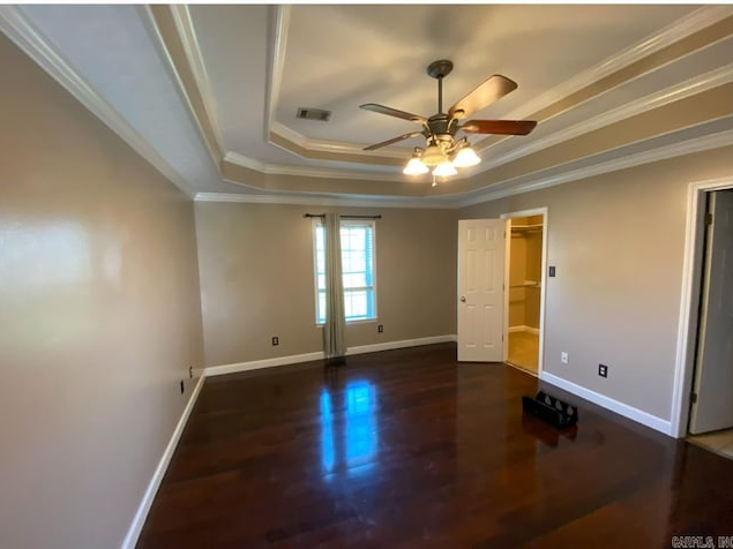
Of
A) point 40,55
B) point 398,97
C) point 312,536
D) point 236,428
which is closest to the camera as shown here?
point 40,55

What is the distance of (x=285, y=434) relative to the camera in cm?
290

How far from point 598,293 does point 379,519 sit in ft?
9.57

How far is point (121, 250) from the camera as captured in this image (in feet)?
6.26

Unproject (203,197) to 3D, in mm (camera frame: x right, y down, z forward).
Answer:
(-2022, -953, 4109)

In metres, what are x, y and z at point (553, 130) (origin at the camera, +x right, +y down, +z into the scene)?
(1.64, -1.26, 2.92)

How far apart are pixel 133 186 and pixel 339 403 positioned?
265 centimetres

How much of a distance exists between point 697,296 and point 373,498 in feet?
9.65

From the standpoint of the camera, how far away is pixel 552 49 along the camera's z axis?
199 centimetres

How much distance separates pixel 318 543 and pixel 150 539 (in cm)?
94

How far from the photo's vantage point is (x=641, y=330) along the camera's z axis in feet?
9.81

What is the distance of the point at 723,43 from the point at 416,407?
3.29m

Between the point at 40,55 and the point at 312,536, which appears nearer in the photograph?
the point at 40,55

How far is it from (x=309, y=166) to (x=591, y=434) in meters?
3.86

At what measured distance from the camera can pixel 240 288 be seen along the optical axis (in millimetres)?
4368

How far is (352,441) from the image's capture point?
279cm

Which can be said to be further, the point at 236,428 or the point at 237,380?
the point at 237,380

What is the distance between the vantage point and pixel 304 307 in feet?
15.5

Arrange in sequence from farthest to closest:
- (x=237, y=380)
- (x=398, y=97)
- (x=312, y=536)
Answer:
(x=237, y=380), (x=398, y=97), (x=312, y=536)

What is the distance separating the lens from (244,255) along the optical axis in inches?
171

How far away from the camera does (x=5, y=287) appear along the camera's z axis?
1023mm

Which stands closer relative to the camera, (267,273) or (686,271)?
(686,271)

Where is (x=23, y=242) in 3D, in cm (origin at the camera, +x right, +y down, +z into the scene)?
(-115, -11, 111)
